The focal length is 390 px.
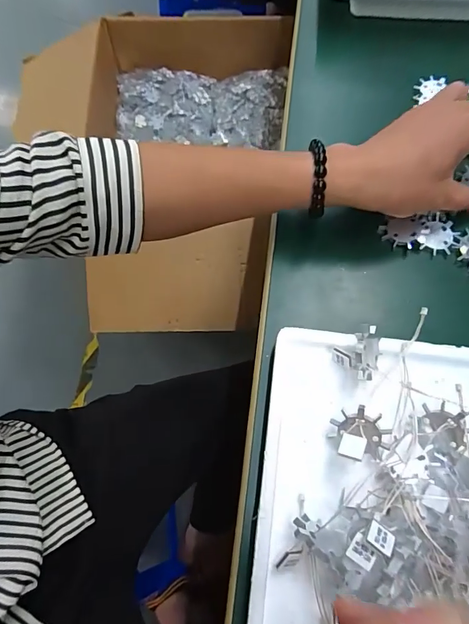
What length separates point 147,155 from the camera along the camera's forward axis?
0.331 meters

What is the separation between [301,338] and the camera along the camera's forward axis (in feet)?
1.001

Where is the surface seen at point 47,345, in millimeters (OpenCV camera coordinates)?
(-499, 94, 1048)

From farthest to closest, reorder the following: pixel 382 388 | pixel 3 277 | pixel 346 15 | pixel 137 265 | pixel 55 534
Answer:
pixel 3 277 → pixel 137 265 → pixel 346 15 → pixel 55 534 → pixel 382 388

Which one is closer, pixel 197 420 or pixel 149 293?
pixel 197 420

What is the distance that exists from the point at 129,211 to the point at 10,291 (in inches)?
31.54

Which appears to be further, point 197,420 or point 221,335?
point 221,335

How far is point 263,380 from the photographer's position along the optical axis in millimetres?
312

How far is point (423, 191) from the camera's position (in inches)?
12.34

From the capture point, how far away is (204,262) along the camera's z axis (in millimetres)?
637

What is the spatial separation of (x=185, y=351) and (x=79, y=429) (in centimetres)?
58.4

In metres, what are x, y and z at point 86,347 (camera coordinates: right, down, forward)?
(-0.404, 0.102, 1.072)

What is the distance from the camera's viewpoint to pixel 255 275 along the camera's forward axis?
63.9 centimetres

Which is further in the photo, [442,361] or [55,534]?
[55,534]

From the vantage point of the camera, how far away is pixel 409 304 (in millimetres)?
359

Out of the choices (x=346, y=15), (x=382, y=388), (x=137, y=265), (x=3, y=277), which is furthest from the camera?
(x=3, y=277)

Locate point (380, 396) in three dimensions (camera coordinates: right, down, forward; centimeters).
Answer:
(10.8, 6.4, 28.9)

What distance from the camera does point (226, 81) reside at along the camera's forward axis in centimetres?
91.1

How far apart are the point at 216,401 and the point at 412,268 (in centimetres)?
31.8

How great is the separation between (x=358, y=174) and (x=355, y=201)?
21mm

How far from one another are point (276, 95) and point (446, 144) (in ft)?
2.197

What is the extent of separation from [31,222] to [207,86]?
76.8 cm

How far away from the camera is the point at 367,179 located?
30.6 cm
